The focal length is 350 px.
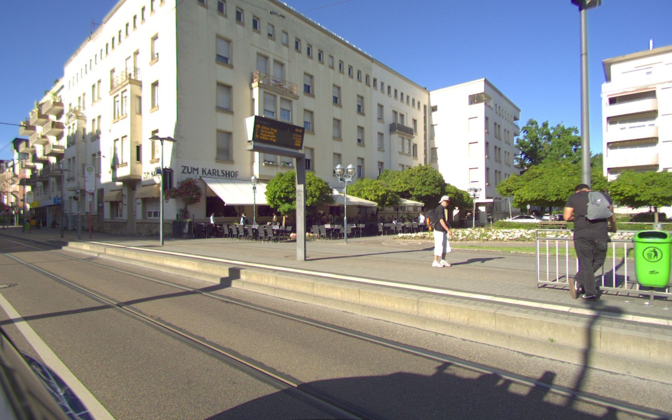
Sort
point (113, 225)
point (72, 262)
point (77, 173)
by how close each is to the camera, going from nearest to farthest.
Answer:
1. point (72, 262)
2. point (113, 225)
3. point (77, 173)

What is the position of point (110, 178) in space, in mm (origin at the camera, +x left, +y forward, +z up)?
(19091, 30243, 2532)

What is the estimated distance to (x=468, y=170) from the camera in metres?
46.1

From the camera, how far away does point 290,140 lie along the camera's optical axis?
29.6 feet

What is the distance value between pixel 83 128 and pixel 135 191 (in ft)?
44.1

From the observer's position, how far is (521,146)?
69560mm

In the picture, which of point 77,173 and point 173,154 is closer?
point 173,154

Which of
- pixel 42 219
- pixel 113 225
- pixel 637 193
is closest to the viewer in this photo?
pixel 637 193

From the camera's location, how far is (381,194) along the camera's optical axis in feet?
87.6

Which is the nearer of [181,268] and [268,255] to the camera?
[181,268]

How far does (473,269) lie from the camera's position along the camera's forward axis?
8.05 metres

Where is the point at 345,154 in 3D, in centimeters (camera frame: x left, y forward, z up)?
(-147, 3519, 532)

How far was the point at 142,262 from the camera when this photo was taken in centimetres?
1057

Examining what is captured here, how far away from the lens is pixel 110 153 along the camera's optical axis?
1194 inches

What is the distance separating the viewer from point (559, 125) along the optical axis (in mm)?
68686

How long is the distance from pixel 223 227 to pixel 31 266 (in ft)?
38.1

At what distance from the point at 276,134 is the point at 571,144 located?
7645cm

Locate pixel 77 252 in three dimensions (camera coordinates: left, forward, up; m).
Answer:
(10.84, 14.93, -1.83)

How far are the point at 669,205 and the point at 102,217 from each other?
167 feet

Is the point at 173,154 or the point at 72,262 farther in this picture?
the point at 173,154

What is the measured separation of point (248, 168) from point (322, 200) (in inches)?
295

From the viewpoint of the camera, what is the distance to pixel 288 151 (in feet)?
29.1

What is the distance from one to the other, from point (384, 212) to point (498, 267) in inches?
1269
